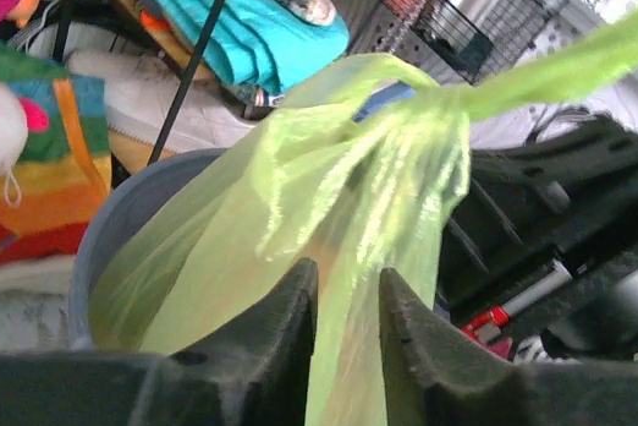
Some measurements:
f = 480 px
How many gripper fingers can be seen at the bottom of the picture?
Two

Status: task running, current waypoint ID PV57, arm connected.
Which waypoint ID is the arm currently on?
The current waypoint ID is PV57.

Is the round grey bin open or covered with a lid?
The bin is open at the top.

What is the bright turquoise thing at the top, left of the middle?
Folded fabric, like a towel

